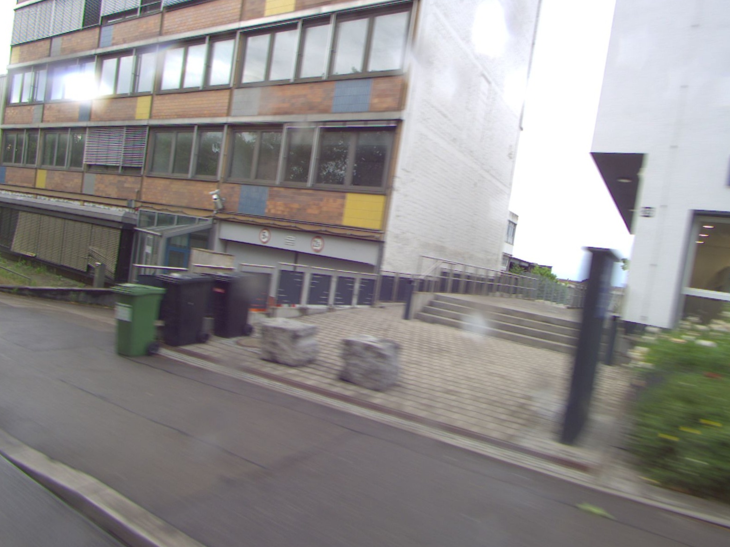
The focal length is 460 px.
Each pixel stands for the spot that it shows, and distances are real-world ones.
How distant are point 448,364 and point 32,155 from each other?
105ft

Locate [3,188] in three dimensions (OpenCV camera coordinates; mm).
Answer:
(-20684, -4673, 27990)

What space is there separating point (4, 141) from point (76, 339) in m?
28.5

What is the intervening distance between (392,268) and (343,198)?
2543 mm

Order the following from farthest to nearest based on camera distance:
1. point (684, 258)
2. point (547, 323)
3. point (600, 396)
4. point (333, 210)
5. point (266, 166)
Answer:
point (266, 166) → point (333, 210) → point (547, 323) → point (684, 258) → point (600, 396)

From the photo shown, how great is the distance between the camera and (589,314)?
4220 mm

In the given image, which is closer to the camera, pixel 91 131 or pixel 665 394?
pixel 665 394

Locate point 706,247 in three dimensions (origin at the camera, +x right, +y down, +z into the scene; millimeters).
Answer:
(12776, -938, 16362)

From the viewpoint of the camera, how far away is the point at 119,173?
2110 centimetres

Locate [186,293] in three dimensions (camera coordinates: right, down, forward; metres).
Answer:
(-2.66, 0.30, 7.09)

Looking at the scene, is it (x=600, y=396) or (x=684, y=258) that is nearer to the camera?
(x=600, y=396)

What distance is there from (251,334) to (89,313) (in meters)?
6.17

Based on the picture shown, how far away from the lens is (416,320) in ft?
36.7

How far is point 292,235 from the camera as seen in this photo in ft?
50.4

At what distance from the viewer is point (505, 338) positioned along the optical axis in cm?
1012

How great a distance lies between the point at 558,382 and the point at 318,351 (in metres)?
3.66

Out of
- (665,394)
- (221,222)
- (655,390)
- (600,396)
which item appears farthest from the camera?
(221,222)

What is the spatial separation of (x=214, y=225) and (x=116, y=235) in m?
5.51

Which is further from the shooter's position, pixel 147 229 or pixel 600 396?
pixel 147 229

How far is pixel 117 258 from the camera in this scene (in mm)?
19935

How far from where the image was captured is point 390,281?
13.4 metres

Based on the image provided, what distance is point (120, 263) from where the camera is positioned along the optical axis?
19.9 meters

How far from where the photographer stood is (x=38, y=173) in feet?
84.1
